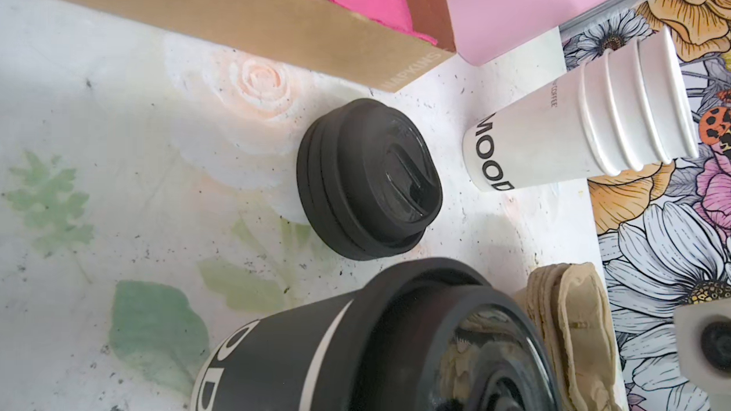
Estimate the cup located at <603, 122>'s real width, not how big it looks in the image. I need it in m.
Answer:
0.073
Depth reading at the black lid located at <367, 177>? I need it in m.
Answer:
0.198
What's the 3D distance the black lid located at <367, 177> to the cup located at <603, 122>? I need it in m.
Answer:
0.179
